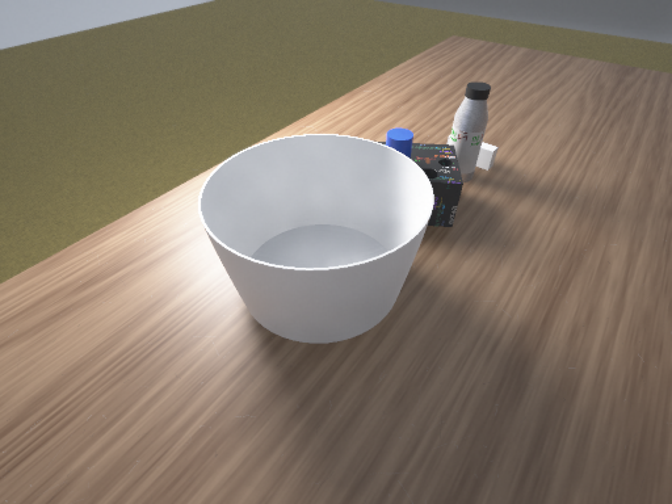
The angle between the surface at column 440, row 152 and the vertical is 89°.
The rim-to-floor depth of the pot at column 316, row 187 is 11.4 centimetres.
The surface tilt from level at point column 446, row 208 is 90°.
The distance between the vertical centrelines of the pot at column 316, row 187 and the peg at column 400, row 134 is 16.2 centimetres.
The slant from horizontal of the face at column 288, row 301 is 82°.
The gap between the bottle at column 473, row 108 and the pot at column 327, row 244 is 16.6 centimetres.
